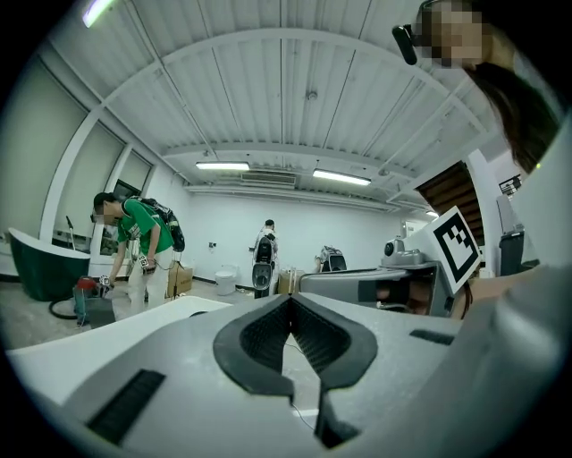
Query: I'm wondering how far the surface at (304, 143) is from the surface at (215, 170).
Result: about 7.9ft
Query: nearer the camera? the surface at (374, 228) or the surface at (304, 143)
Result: the surface at (304, 143)
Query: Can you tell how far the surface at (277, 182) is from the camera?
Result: about 10.3ft
